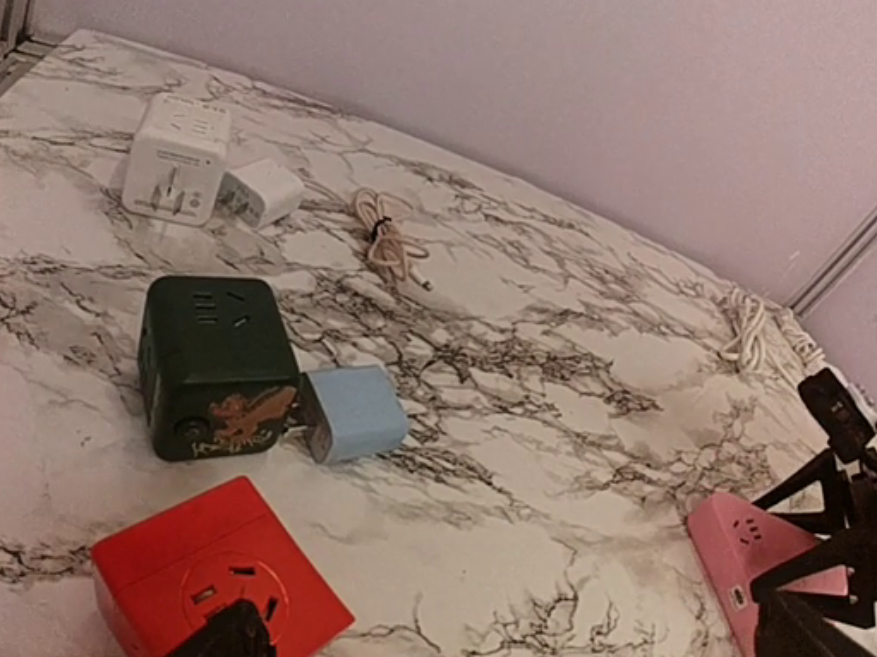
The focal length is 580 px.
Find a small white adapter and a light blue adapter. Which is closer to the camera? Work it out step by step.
Small white adapter: at (265, 189), depth ≈ 33.3 cm
Light blue adapter: at (356, 414), depth ≈ 25.6 cm
Depths: 25.6 < 33.3
Closer to the camera: light blue adapter
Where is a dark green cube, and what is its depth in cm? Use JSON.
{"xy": [213, 362], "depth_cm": 19.4}
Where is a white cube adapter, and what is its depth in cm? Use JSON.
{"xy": [175, 158], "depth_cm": 27.4}
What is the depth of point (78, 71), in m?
0.34
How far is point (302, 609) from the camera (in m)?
0.15
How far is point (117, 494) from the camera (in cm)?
18.8
